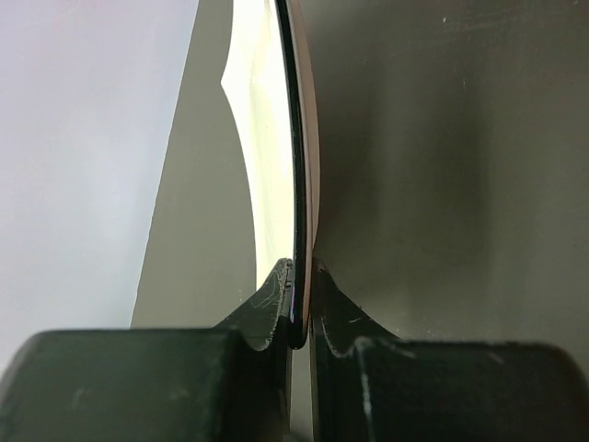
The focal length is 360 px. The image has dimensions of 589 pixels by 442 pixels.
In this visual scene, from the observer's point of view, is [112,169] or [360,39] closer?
[360,39]

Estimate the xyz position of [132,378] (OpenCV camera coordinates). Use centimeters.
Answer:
(-1.5, 1.4, 3.2)

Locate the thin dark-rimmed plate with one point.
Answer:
(268, 157)

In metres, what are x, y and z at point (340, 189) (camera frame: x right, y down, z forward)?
(0.028, -0.023, 0.251)

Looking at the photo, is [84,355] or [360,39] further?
[360,39]

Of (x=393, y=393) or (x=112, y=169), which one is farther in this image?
(x=112, y=169)

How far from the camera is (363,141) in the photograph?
24.4cm

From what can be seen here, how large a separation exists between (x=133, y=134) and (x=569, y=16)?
0.48 m

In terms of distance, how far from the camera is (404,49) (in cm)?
23.4

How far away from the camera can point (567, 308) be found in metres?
0.15

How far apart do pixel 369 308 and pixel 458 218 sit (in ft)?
0.24

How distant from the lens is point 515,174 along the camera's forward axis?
0.579 feet

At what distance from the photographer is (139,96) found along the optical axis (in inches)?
19.50

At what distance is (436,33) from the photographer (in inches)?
8.67

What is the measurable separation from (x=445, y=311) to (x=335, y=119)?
15.4 centimetres

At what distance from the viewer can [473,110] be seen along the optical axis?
196mm

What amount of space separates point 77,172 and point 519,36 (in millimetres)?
481

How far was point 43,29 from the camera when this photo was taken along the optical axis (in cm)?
41.6
